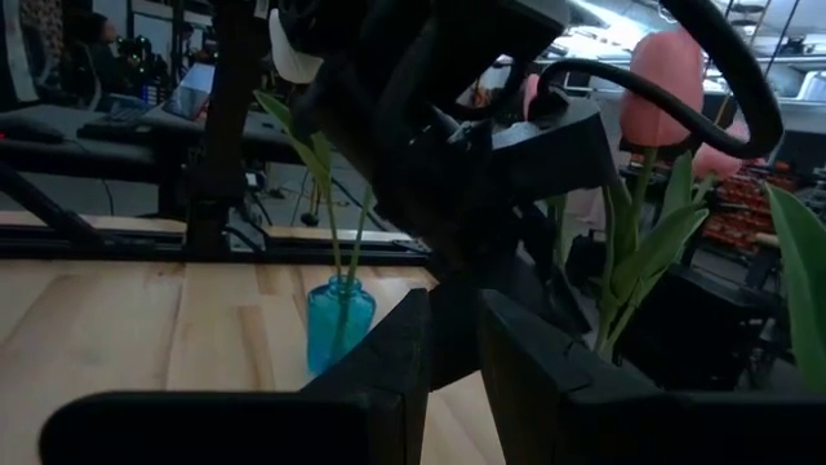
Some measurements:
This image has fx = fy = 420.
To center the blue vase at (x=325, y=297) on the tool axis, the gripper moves 0.10 metres left and 0.15 metres down.
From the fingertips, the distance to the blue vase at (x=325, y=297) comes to 0.33 metres.
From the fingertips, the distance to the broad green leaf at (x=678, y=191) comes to 0.24 metres.
